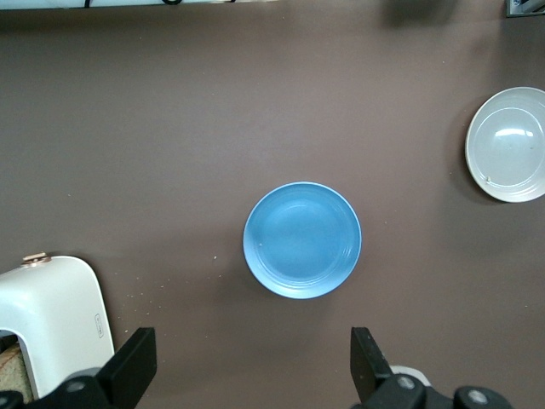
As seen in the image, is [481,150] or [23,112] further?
[481,150]

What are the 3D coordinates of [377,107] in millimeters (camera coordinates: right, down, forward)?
(175, -172, 565)

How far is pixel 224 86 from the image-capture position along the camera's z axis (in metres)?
0.54

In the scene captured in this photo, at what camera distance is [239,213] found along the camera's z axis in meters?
0.56

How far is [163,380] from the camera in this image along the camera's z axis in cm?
57.6

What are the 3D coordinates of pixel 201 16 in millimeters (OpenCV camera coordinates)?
(-119, -308, 528)

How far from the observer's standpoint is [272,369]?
59.2 centimetres

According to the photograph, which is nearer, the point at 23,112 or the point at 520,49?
the point at 23,112

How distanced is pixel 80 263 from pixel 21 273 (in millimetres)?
82

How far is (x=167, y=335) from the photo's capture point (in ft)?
1.87

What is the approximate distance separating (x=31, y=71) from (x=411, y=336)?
0.79 m

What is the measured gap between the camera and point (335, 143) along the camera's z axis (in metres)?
0.56

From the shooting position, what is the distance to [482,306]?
0.61 metres

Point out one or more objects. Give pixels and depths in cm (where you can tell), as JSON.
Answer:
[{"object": "brown bread slice", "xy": [9, 367]}, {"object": "blue plate", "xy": [303, 239], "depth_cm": 56.7}, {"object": "beige plate", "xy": [508, 146], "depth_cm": 58.1}, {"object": "white toaster", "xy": [55, 319], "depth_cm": 41.7}]

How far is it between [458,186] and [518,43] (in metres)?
0.27

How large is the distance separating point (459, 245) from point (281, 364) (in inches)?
15.31

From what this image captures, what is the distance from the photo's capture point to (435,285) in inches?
23.73
